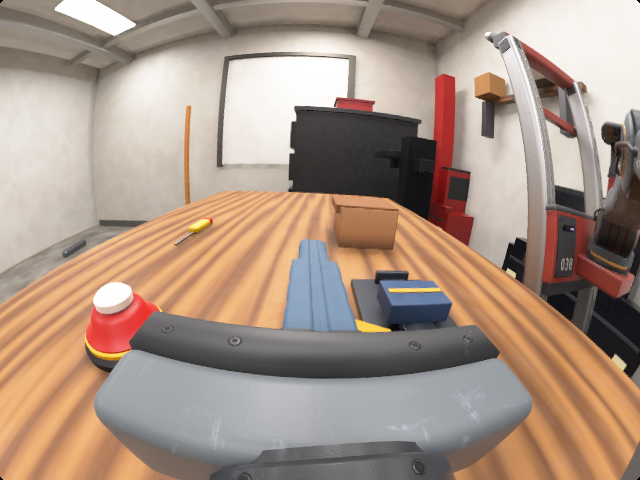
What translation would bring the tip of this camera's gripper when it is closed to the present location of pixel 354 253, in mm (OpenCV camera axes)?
(80, 17, 292)

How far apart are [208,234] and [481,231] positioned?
2.502m

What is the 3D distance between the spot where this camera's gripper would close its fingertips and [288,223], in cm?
50.5

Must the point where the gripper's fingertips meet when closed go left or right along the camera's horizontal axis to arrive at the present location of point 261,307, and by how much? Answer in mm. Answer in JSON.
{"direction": "left", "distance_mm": 69}

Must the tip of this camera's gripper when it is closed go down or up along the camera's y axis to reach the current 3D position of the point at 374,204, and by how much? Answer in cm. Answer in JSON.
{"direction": "up", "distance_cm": 9.3}

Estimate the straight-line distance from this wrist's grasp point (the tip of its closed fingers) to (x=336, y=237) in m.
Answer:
0.366

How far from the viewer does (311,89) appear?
2.828 metres

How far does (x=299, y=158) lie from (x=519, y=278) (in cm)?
204.9

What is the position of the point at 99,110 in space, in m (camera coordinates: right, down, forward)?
(-4.157, -2.442, 2.661)

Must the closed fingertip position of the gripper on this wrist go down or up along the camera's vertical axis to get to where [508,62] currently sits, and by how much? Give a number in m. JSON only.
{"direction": "up", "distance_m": 0.519}

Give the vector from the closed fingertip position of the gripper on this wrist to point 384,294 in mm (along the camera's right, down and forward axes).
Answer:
(80, 50, 51)

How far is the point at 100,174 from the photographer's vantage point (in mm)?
3063

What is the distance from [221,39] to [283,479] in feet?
13.813

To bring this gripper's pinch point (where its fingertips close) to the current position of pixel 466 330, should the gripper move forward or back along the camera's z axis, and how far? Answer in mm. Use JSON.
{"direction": "back", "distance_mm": 130}

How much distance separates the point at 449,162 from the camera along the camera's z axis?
239.5cm

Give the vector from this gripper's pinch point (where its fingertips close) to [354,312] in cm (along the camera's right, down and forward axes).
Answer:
(5.2, 8.3, 9.1)

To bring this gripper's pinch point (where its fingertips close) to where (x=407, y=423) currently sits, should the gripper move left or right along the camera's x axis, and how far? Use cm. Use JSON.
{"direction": "right", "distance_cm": 2.8}

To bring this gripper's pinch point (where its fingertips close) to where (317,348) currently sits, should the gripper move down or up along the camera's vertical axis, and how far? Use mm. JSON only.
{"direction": "down", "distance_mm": 22}

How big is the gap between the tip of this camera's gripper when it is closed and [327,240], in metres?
0.365

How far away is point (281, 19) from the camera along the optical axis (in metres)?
2.340
